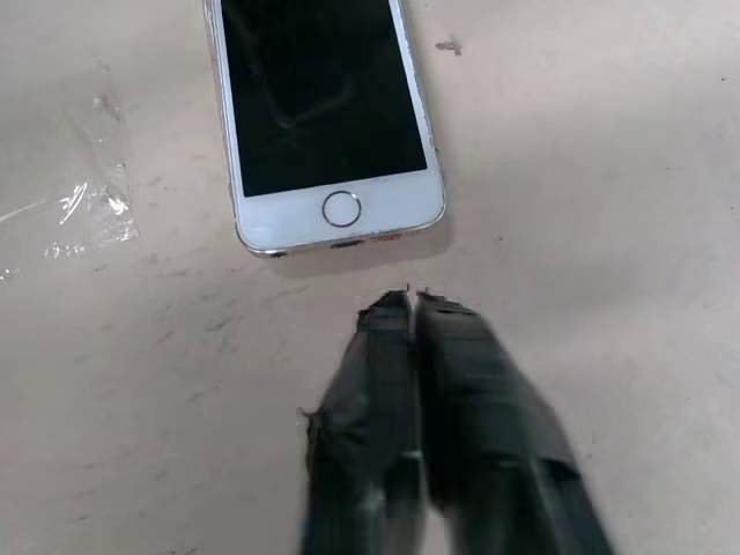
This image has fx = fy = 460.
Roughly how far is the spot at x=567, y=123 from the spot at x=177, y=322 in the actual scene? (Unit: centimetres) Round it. 13 cm or so.
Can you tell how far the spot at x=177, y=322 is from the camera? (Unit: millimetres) Somewhere near 128 mm.
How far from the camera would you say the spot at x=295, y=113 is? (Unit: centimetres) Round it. It's about 12 cm away.
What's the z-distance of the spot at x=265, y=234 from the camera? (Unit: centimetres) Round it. The camera is 12 cm from the spot at x=265, y=234.
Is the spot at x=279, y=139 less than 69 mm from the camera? no
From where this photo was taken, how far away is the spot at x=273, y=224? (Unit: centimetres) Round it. Its depth is about 12 cm.
